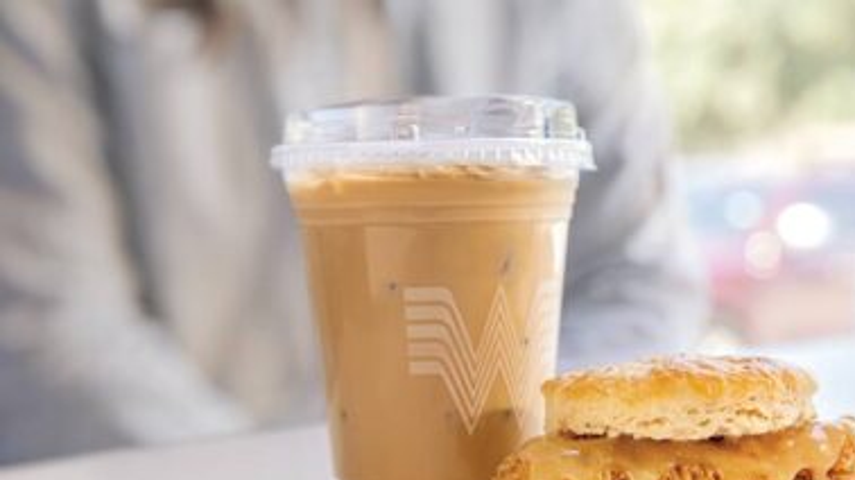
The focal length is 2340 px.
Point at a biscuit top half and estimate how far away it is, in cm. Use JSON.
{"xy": [679, 399], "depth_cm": 67.6}
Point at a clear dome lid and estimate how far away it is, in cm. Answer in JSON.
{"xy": [437, 134], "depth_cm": 72.8}
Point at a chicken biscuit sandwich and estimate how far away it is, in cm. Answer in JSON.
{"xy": [686, 474], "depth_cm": 67.6}
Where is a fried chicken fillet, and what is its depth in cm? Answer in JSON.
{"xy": [695, 476], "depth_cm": 67.7}
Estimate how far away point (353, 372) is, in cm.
74.8
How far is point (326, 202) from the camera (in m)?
0.74
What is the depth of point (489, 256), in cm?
73.4
